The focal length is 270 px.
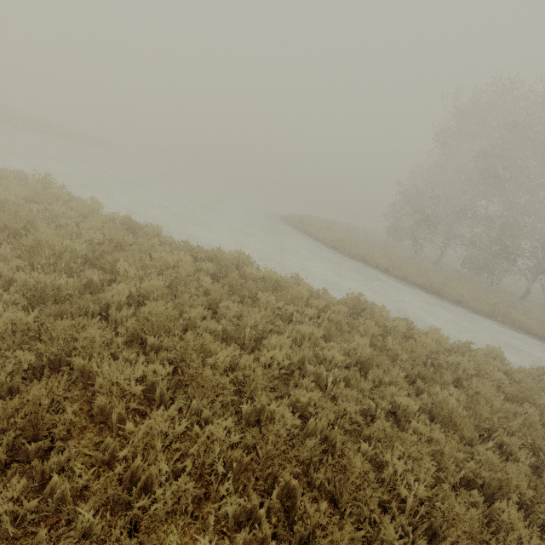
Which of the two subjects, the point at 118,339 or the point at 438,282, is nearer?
the point at 118,339

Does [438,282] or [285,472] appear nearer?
[285,472]

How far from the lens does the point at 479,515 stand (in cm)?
348

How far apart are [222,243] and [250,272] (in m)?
4.94

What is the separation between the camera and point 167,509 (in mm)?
2535

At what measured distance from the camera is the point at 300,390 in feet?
13.8

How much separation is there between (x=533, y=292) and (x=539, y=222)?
12391mm

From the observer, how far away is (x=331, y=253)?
59.7 feet

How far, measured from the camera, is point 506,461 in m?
4.44

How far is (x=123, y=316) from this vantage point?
4.73 meters

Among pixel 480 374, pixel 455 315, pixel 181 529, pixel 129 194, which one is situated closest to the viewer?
pixel 181 529

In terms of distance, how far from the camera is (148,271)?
249 inches

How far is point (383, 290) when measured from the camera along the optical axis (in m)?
13.9

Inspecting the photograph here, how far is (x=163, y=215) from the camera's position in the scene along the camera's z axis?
14.3 m

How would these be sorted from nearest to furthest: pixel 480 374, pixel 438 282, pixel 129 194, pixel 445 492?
pixel 445 492 → pixel 480 374 → pixel 129 194 → pixel 438 282

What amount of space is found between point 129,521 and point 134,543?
0.31 metres

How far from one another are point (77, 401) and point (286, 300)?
469 cm

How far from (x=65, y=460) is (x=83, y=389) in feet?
3.16

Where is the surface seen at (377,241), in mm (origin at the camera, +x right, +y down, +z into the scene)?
(11518, -3404, 29844)

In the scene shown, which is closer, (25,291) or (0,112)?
(25,291)

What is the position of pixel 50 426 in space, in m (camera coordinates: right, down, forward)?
(-2.21, 1.53, 2.71)
